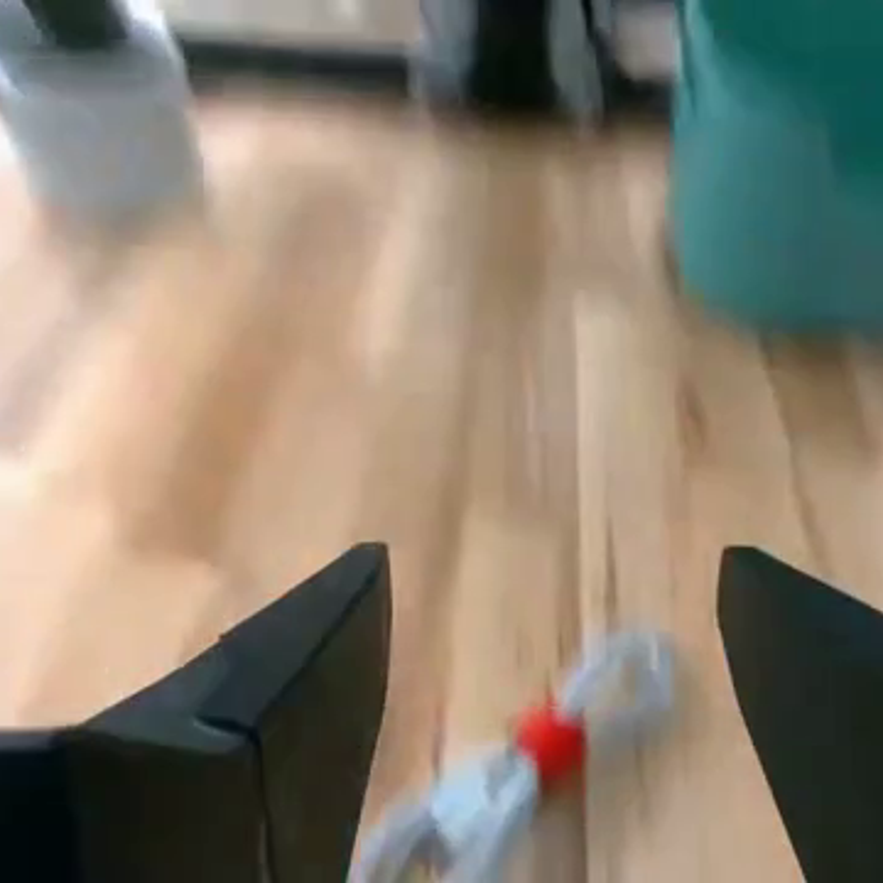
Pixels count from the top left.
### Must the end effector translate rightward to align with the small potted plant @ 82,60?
No.

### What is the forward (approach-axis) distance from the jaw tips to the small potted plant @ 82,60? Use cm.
34.3

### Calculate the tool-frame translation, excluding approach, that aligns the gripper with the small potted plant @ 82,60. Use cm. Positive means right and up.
-22.4, 10.4

